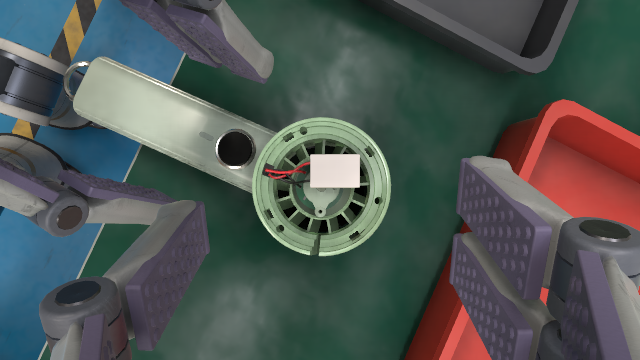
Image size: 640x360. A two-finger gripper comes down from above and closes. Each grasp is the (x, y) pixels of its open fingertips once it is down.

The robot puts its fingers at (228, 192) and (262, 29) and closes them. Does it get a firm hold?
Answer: No

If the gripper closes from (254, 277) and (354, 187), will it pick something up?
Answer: No

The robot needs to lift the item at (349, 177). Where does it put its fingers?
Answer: [[298, 266], [328, 102]]

